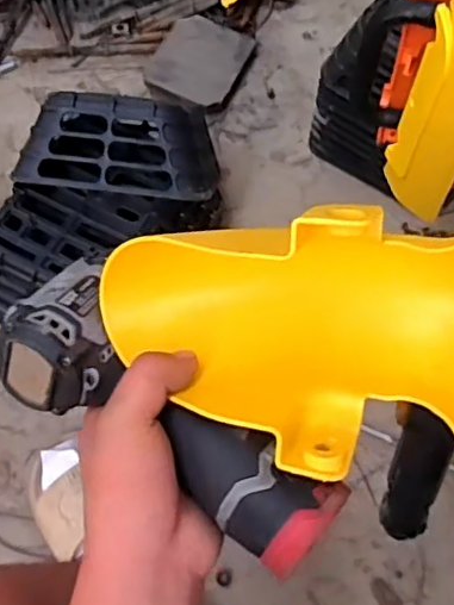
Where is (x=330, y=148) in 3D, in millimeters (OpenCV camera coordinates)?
(181, -272, 1167)

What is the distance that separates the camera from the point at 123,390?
13.41 inches

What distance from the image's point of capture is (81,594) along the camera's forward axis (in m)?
0.335

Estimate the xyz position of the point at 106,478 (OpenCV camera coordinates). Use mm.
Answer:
(-57, 82, 334)

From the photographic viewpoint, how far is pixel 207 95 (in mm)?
1231

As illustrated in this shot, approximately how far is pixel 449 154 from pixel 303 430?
0.230 m

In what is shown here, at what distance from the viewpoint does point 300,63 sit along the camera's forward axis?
132.3 centimetres

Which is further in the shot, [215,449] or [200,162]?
[200,162]

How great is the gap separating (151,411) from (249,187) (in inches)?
34.18

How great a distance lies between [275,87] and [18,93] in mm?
490

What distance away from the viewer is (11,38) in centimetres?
131.2

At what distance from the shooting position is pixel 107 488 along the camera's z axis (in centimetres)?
33.3

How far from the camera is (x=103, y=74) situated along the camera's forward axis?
127.0cm

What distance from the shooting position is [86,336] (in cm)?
36.7

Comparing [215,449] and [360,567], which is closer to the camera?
[215,449]

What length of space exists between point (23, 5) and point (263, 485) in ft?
4.241

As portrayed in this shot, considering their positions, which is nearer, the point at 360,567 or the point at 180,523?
the point at 180,523

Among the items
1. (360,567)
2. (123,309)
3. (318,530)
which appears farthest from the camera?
(360,567)

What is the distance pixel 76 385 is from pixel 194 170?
1.863ft

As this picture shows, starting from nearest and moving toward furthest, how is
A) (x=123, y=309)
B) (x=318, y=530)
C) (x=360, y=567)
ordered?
(x=318, y=530), (x=123, y=309), (x=360, y=567)

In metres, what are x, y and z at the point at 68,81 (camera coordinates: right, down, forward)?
(-0.303, -0.425, 1.270)

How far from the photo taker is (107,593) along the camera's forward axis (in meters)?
0.327

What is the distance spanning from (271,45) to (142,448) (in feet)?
3.860
